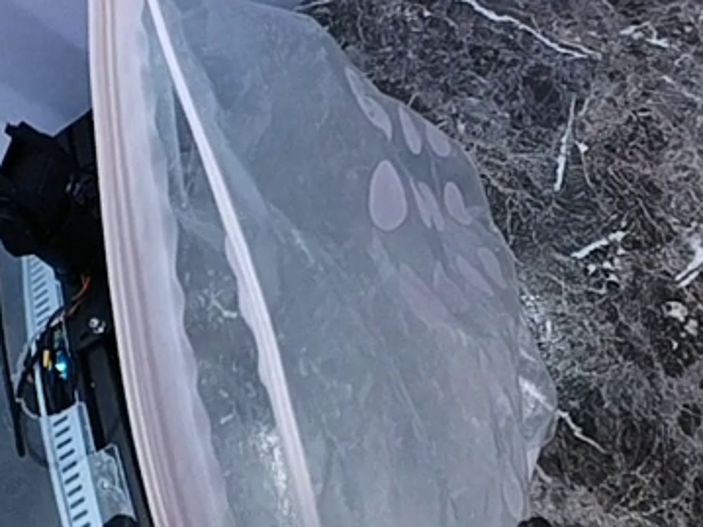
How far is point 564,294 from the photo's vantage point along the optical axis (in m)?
0.42

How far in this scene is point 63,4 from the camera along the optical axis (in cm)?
60.9

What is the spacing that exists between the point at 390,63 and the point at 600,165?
22.0 centimetres

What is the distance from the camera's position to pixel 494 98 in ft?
1.70

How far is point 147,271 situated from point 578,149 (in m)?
0.42

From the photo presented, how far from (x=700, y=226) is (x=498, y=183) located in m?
0.15

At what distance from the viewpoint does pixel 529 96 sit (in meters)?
0.51

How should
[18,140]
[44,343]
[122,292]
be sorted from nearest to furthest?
[122,292], [18,140], [44,343]

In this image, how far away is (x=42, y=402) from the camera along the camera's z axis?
53.1 cm

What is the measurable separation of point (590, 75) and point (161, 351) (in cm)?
47.4

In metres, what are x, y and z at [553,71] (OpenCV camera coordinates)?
(0.164, -0.152, 0.509)

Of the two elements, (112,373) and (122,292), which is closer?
(122,292)

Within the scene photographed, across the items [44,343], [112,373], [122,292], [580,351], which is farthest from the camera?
[44,343]

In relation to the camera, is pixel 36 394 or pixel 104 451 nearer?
pixel 104 451

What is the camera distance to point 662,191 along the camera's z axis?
1.396ft

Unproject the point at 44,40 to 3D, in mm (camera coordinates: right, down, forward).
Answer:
(-323, -231, 627)

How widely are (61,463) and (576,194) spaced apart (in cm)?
44.4

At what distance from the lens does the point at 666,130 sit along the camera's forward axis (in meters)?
0.45

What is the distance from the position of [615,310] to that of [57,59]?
596mm

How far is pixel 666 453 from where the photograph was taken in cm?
34.8

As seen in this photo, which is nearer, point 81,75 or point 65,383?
point 65,383

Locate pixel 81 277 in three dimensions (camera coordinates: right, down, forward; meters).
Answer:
(-0.242, 0.015, 0.571)

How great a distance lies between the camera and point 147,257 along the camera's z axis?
110 mm
